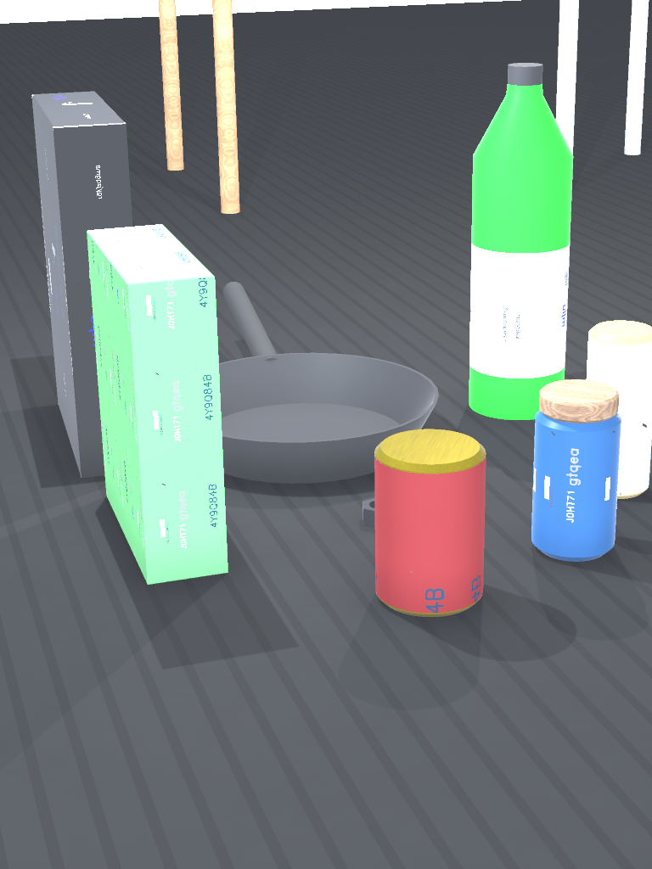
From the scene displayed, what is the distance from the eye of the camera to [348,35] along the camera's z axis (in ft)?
15.47

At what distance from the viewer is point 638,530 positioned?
1125mm

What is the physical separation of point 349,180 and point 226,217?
330 mm

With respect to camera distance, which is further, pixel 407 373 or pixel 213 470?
pixel 407 373

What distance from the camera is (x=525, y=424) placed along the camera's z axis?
134.6cm

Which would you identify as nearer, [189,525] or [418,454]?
[418,454]

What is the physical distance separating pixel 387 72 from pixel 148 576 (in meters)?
2.94

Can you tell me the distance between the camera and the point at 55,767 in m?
0.84

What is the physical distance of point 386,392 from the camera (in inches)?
53.93

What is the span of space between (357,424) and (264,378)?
112 mm

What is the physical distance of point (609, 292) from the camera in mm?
1766

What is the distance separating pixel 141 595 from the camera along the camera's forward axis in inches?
40.86

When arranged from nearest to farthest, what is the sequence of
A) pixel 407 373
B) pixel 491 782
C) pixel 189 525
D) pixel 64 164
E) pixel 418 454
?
pixel 491 782, pixel 418 454, pixel 189 525, pixel 64 164, pixel 407 373

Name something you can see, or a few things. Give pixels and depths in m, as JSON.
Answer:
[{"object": "bottle", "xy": [519, 252], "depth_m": 1.303}, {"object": "can", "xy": [632, 378], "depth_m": 1.143}]

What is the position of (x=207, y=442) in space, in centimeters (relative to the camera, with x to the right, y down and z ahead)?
(-8.2, 0.6, 103.0)

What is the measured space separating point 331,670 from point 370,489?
11.69 inches

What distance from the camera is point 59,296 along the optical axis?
1.27 m

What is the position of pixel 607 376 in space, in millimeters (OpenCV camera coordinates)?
(216, -45, 1147)
